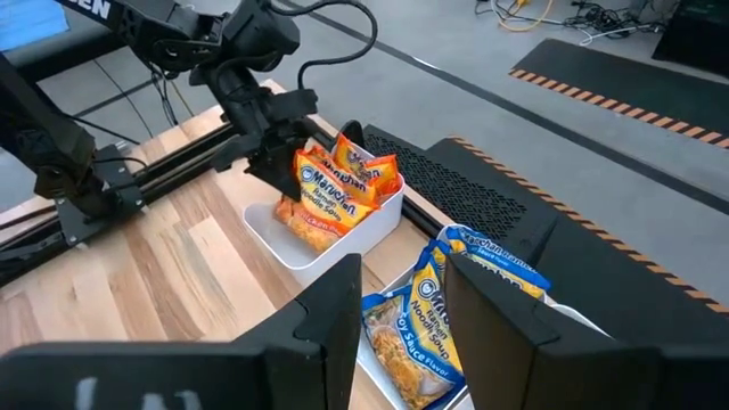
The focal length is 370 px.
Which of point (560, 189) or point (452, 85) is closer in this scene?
point (560, 189)

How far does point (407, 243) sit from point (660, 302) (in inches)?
39.65

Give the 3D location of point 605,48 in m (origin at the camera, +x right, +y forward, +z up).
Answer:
(1.485, 2.266, 0.995)

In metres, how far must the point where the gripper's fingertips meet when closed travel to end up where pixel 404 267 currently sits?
0.407

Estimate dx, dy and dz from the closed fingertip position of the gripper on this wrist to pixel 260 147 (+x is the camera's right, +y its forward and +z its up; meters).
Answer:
(-0.138, 0.321, 0.089)

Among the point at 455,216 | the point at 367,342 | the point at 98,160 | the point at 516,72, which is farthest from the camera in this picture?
the point at 516,72

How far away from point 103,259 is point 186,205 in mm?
147

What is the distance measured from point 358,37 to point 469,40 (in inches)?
32.44

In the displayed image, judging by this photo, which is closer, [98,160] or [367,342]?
[367,342]

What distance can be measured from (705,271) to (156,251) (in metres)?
1.730

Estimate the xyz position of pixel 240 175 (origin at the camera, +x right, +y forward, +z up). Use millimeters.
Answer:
(-231, 661, 56)

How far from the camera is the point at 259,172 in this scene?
47.1 cm

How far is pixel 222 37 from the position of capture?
0.424 meters

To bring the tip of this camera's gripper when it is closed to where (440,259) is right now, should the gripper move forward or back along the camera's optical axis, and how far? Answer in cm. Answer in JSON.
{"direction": "forward", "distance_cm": 29.0}

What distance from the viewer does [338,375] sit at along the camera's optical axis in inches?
2.92

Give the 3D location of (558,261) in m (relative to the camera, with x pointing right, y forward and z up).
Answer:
(0.585, 1.119, -0.167)

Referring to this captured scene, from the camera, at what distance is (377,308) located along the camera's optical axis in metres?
0.415

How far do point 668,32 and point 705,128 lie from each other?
72.1 centimetres

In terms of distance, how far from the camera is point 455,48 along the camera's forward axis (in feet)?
8.064

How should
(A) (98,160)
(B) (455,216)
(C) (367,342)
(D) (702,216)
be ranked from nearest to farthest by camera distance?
(C) (367,342) < (A) (98,160) < (B) (455,216) < (D) (702,216)

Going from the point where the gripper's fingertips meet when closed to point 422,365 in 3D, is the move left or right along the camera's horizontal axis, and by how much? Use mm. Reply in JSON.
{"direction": "right", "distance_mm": 44}

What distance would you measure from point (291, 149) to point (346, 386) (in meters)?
0.418

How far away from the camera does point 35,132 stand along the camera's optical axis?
478 millimetres

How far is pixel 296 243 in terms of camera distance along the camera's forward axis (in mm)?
547

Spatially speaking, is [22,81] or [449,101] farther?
[449,101]

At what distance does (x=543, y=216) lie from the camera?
85.9 centimetres

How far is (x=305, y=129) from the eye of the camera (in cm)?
50.9
